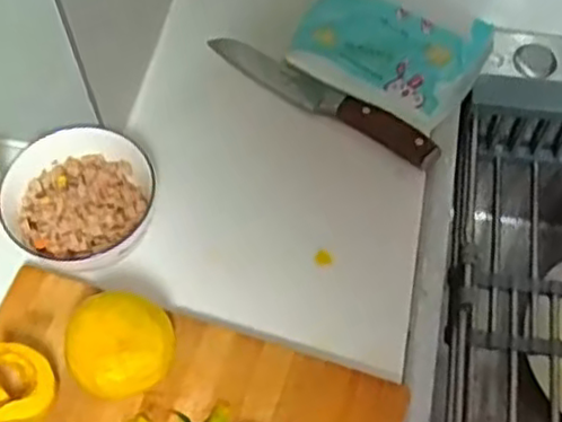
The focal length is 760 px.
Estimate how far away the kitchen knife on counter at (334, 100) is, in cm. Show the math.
Edges: (207, 42), (432, 154)
Physical span ~ 21.3 cm
Span in pixels = sqrt((432 - 207)**2 + (154 - 42)**2) = 251 px
Depth = focal length * physical span / span in pixels = 760 * 21.3 / 251 = 64.5 cm
